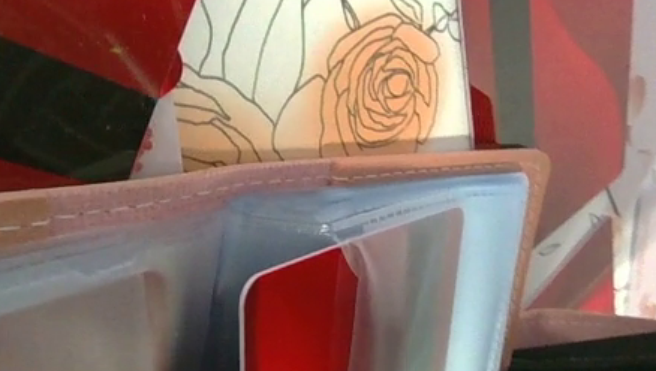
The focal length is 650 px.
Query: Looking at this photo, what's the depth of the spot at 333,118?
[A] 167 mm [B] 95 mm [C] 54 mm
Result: B
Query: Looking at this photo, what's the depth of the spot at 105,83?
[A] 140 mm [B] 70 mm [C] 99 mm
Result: B
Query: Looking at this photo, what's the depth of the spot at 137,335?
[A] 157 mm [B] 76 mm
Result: B
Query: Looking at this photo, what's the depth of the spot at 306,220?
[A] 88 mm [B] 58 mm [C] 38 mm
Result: A
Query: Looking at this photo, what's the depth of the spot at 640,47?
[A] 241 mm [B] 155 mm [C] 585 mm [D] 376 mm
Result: B
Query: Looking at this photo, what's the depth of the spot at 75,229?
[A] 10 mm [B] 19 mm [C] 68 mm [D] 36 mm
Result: C
